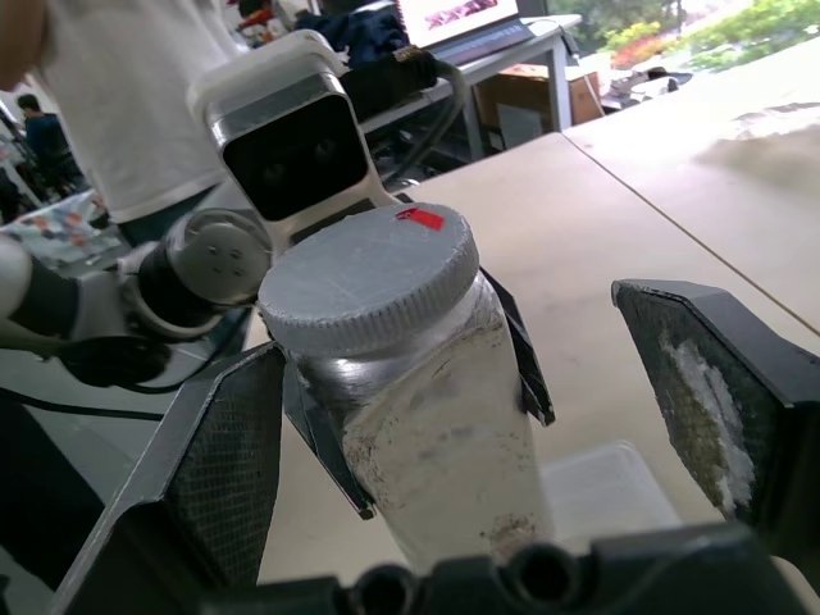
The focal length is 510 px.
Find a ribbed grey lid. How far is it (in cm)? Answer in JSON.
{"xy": [377, 276], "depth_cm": 9.1}
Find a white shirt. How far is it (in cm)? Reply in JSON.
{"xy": [121, 63], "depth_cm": 89.1}
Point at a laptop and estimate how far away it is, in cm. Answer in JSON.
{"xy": [463, 31], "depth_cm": 132.7}
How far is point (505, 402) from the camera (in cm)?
10.6
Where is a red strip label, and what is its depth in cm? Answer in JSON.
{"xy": [428, 218], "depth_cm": 10.7}
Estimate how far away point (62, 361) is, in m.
0.299
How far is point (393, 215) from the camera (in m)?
0.118
